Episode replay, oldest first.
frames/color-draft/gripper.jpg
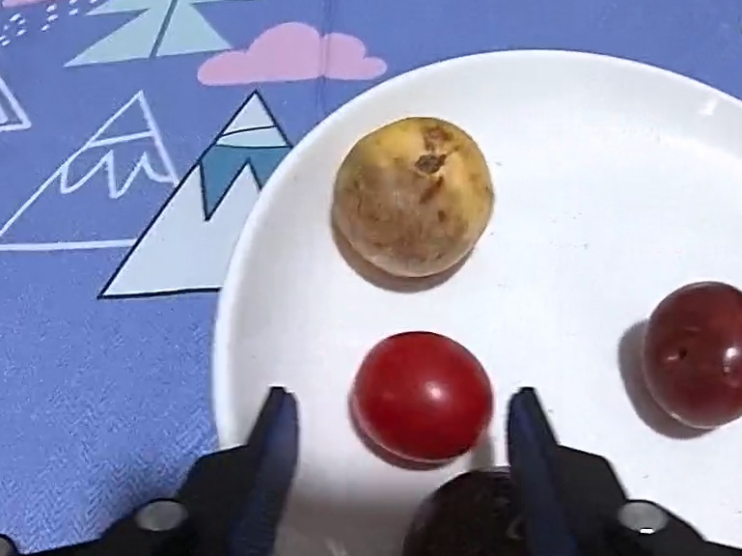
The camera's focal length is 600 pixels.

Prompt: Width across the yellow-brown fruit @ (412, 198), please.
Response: about 4.3 centimetres

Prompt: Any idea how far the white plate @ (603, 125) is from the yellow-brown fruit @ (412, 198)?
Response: about 10.9 centimetres

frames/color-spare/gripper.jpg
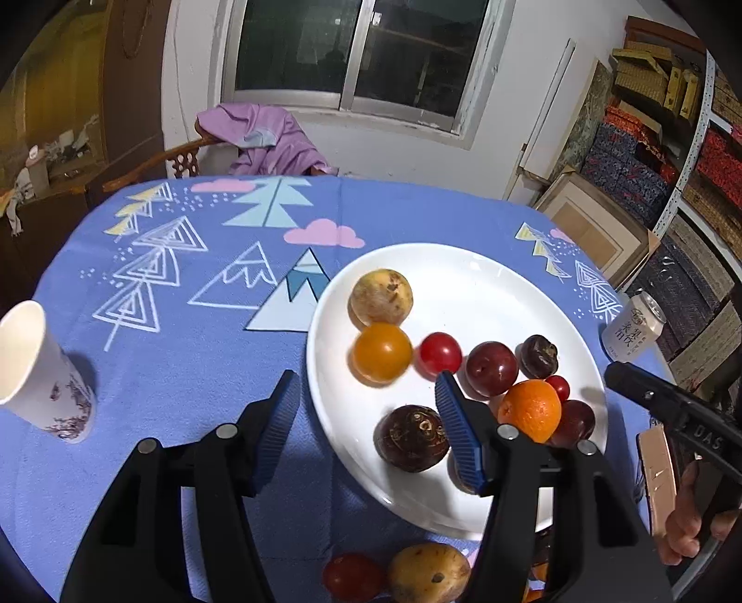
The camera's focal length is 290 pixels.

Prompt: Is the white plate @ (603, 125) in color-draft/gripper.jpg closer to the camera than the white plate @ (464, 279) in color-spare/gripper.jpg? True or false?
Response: true

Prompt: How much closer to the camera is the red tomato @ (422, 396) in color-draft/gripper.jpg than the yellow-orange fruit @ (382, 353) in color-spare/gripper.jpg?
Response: 4.7 centimetres

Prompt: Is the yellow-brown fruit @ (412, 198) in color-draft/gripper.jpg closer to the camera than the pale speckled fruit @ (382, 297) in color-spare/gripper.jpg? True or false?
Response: true

